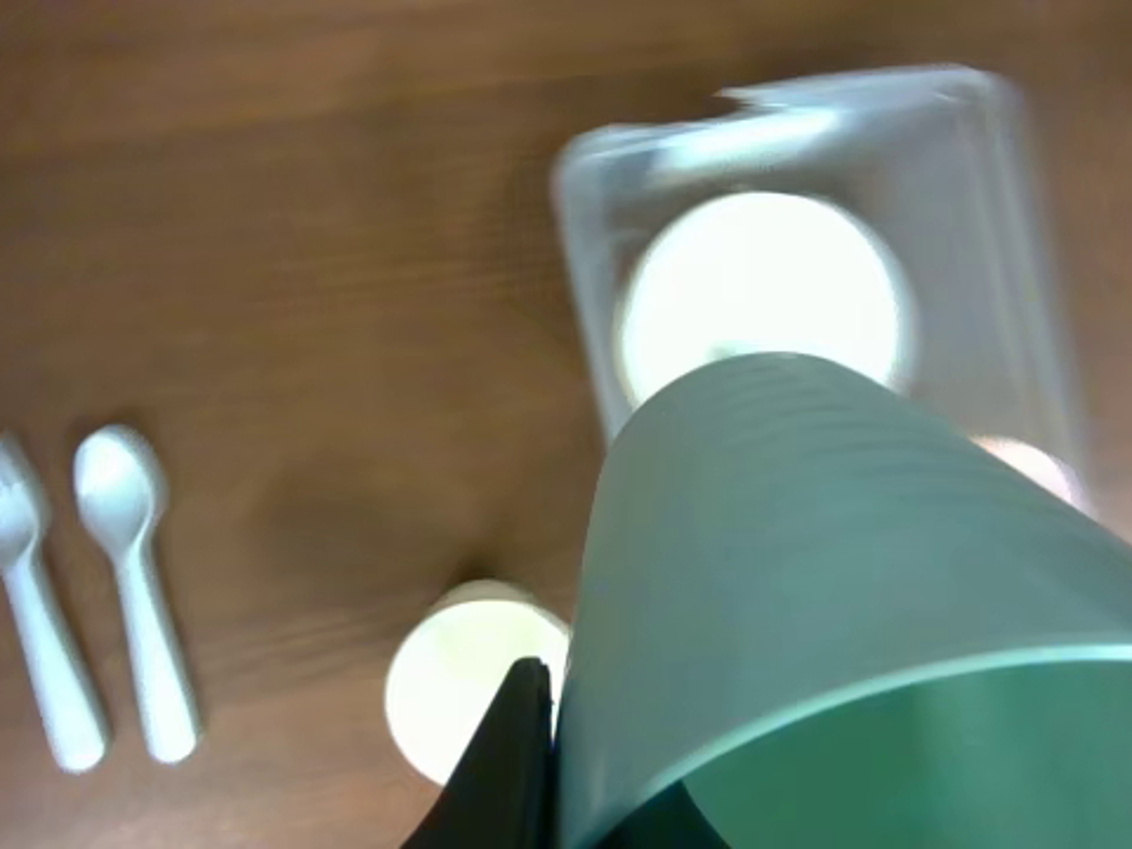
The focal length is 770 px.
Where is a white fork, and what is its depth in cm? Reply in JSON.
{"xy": [8, 498], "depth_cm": 35.4}
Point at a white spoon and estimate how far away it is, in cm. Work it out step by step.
Pixel: (116, 472)
Edges: (111, 425), (159, 759)
Size in the image = √((159 − 111)² + (759 − 425)²) = 337 px
Real size ≈ 16.2 cm
Depth = focal length × real size / size in the image = 770 × 16.2 / 337 = 37.0 cm
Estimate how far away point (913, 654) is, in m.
0.07
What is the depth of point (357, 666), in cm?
38.0
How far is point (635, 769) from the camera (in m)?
0.06
